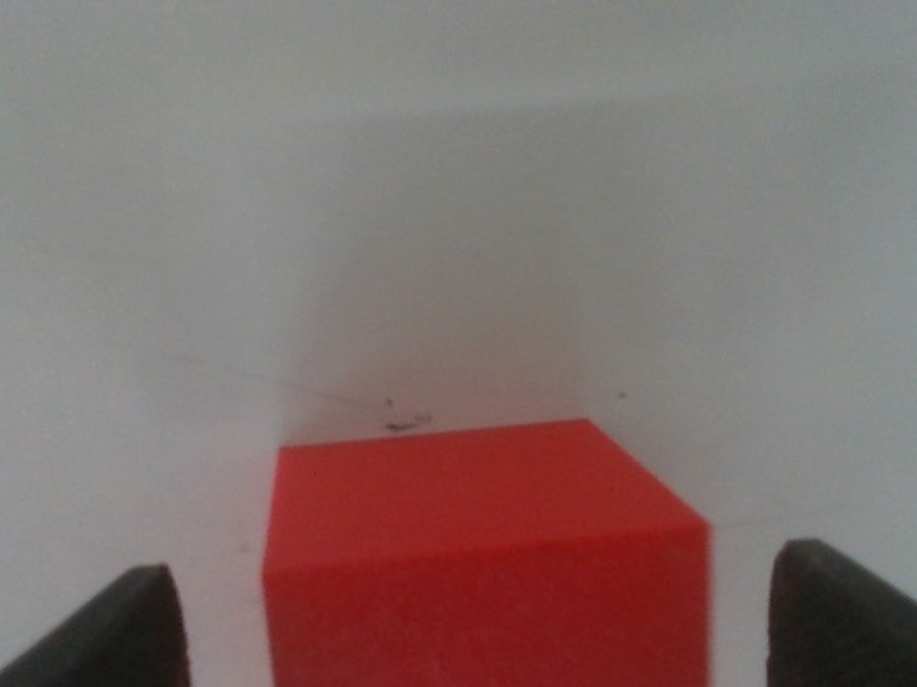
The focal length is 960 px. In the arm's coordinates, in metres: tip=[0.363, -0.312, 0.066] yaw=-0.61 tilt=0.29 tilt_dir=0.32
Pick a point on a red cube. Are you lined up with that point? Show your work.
Red cube: at (487, 562)
Where the gripper would land: (497, 617)
Error right in the picture: about -0.004 m
Error up in the picture: about 0.012 m
Picture right, in the arm's axes = (cos(yaw), sin(yaw)) = (cos(-0.61), sin(-0.61)) = (0.820, -0.573)
Picture up, in the arm's axes = (-sin(yaw), cos(yaw)) = (0.573, 0.820)
Move = error right * picture right + error up * picture up = -0.004 * (0.820, -0.573) + 0.012 * (0.573, 0.820) = (0.004, 0.012) m
New position = tip + move = (0.363, -0.312) + (0.004, 0.012) = (0.367, -0.300) m
Length of the move = sqrt(0.004^2 + 0.012^2) = 0.013 m
Lined up (within 0.02 m)? 0.013 < 0.02, so yes
